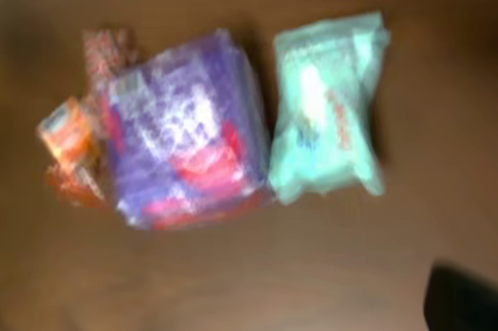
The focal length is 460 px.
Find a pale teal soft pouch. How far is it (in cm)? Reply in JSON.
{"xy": [330, 110], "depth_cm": 31.6}
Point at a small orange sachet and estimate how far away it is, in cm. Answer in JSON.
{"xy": [70, 132], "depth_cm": 44.0}
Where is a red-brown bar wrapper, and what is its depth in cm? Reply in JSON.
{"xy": [105, 51], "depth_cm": 46.1}
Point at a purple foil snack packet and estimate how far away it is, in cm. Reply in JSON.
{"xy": [184, 125], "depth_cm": 34.5}
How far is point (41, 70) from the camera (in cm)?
51.9
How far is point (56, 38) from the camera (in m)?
0.518
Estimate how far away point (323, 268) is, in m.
0.334
